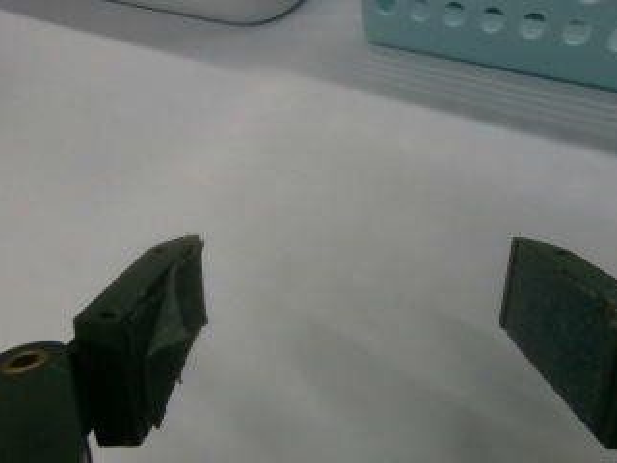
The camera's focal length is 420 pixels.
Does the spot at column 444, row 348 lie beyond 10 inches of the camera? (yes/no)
No
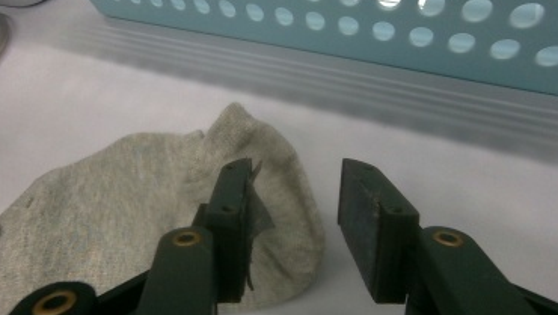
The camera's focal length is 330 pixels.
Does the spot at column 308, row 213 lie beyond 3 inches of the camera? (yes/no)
Yes
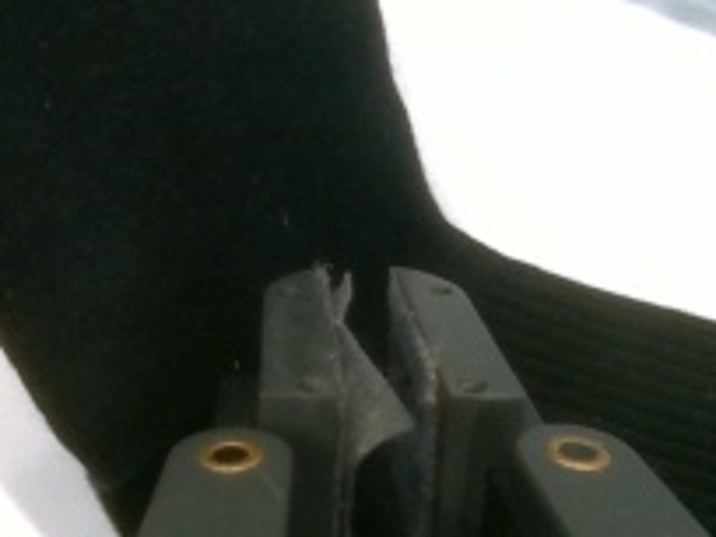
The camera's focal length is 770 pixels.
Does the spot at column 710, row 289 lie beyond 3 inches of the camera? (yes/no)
Yes
